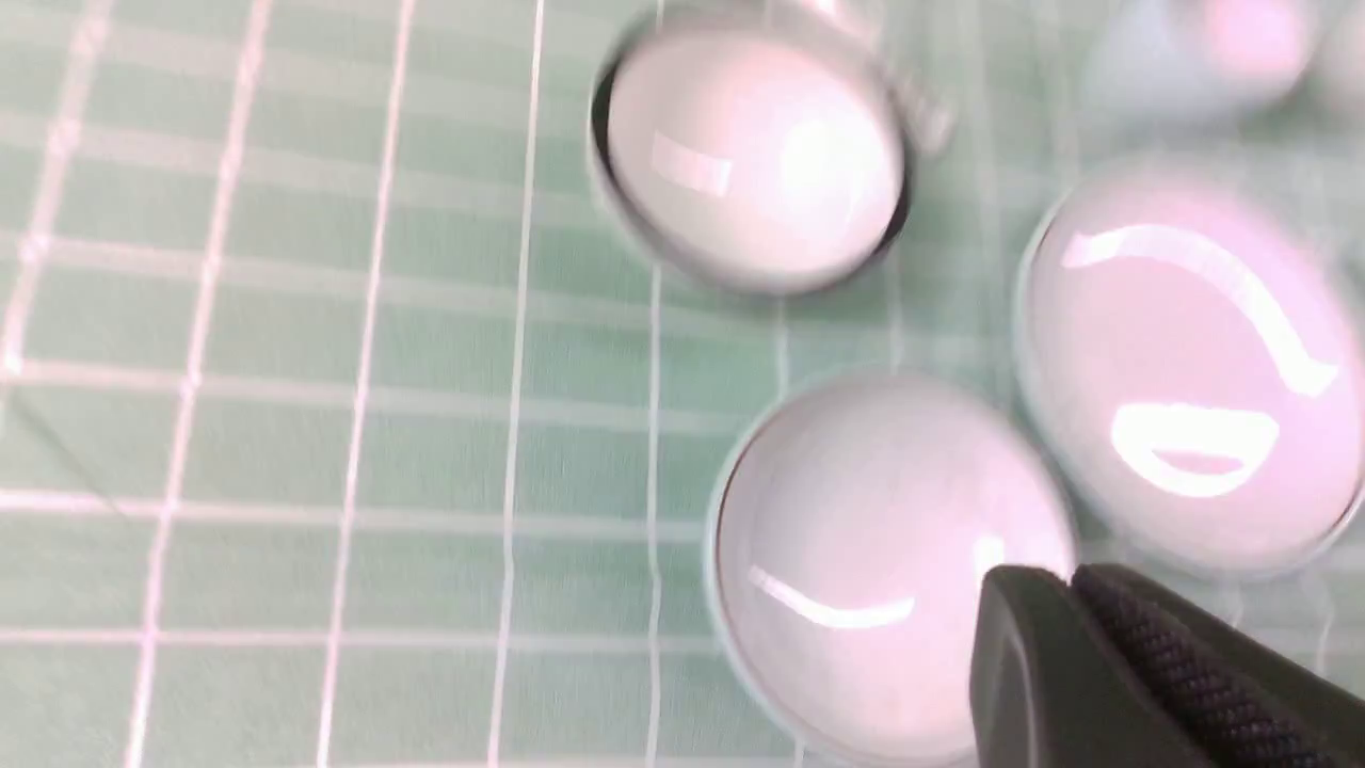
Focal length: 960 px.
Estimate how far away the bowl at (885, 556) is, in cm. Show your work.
True size ≈ 13.8 cm
Edges: (785, 731), (965, 393)
Size in the image = √((965 − 785)² + (731 − 393)²) = 383 px
Distance from the camera = focal length × true size / size in the image = 960 × 13.8 / 383 = 34.6 cm
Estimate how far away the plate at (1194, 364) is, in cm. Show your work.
True size ≈ 17.6 cm
Edges: (1080, 182), (1315, 556)
Size in the image = √((1315 − 1080)² + (556 − 182)²) = 442 px
Distance from the camera = focal length × true size / size in the image = 960 × 17.6 / 442 = 38.2 cm
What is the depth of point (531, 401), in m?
0.30
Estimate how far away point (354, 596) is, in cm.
27.3
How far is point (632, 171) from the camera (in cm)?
29.5
